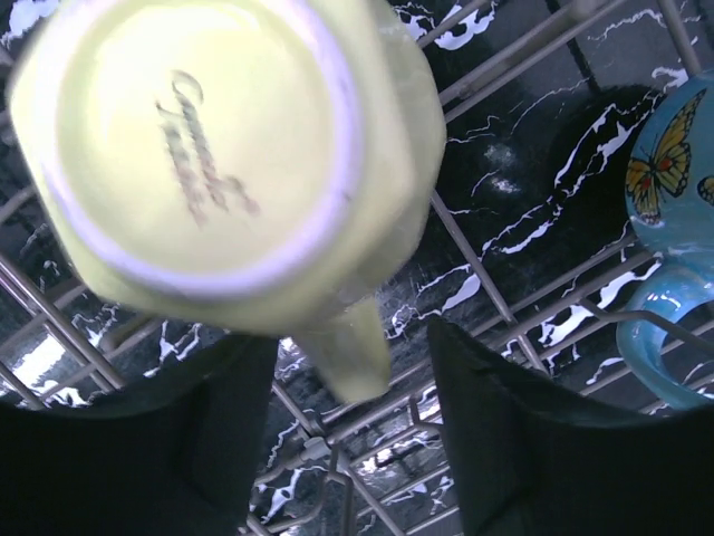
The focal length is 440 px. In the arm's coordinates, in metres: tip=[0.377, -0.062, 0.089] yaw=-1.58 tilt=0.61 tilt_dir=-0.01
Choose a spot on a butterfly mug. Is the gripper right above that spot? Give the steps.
Butterfly mug: pixel (671, 170)
Going straight down, the gripper lands at: (355, 270)
Error right in the image ≈ 0.107 m
Error up in the image ≈ 0.054 m
Image right, in the arm's axes = (cos(yaw), sin(yaw)) = (cos(-1.58), sin(-1.58)) = (-0.009, -1.000)
Image up, in the arm's axes = (-sin(yaw), cos(yaw)) = (1.000, -0.009)
Move = error right * image right + error up * image up = 0.107 * (-0.009, -1.000) + 0.054 * (1.000, -0.009) = (0.053, -0.107) m
Target = tip + move = (0.377, -0.062) + (0.053, -0.107) = (0.430, -0.169) m
Distance to move = sqrt(0.053^2 + (-0.107)^2) = 0.119 m
Lined up (within 0.02 m)? 0.119 >= 0.02, so no
